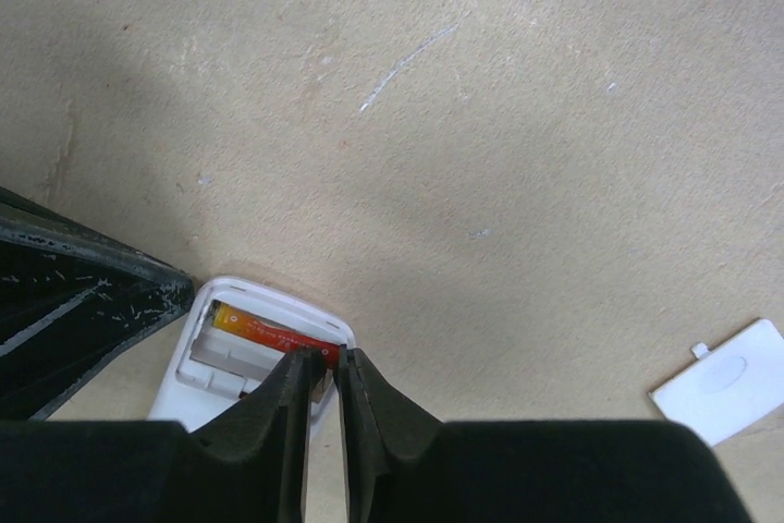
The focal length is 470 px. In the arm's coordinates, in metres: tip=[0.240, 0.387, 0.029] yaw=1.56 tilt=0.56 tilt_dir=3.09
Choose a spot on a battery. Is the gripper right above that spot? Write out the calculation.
Battery: at (269, 329)
Going straight down, the gripper lands at: (324, 346)
Gap right in the picture ≈ -0.017 m
Gap up in the picture ≈ 0.006 m
Picture right, in the arm's axes = (cos(yaw), sin(yaw)) = (cos(1.56), sin(1.56)) = (0.011, 1.000)
Picture up, in the arm's axes = (-sin(yaw), cos(yaw)) = (-1.000, 0.011)
Move = gap right × picture right + gap up × picture up = -0.017 × (0.011, 1.000) + 0.006 × (-1.000, 0.011) = (-0.006, -0.017) m
Target = tip + move = (0.240, 0.387) + (-0.006, -0.017) = (0.234, 0.370) m
Distance to move = √((-0.006)² + (-0.017)²) = 0.018 m
Lined up (within 0.02 m)? 0.018 < 0.02, so yes
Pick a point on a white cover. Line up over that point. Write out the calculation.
White cover: at (726, 381)
Going straight down, the gripper lands at: (324, 346)
Gap right in the picture ≈ 0.149 m
Gap up in the picture ≈ -0.021 m
Picture right, in the arm's axes = (cos(yaw), sin(yaw)) = (cos(1.56), sin(1.56)) = (0.011, 1.000)
Picture up, in the arm's axes = (-sin(yaw), cos(yaw)) = (-1.000, 0.011)
Move = gap right × picture right + gap up × picture up = 0.149 × (0.011, 1.000) + (-0.021) × (-1.000, 0.011) = (0.023, 0.149) m
Target = tip + move = (0.240, 0.387) + (0.023, 0.149) = (0.263, 0.536) m
Distance to move = √(0.023² + 0.149²) = 0.151 m
Lined up before moving (within 0.02 m)? 0.151 ≥ 0.02, so no
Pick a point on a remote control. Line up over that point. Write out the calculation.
Remote control: at (193, 384)
Going straight down, the gripper lands at: (324, 346)
Gap right in the picture ≈ -0.041 m
Gap up in the picture ≈ -0.011 m
Picture right, in the arm's axes = (cos(yaw), sin(yaw)) = (cos(1.56), sin(1.56)) = (0.011, 1.000)
Picture up, in the arm's axes = (-sin(yaw), cos(yaw)) = (-1.000, 0.011)
Move = gap right × picture right + gap up × picture up = -0.041 × (0.011, 1.000) + (-0.011) × (-1.000, 0.011) = (0.011, -0.041) m
Target = tip + move = (0.240, 0.387) + (0.011, -0.041) = (0.251, 0.346) m
Distance to move = √(0.011² + (-0.041)²) = 0.042 m
Lined up before moving (within 0.02 m)? 0.042 ≥ 0.02, so no
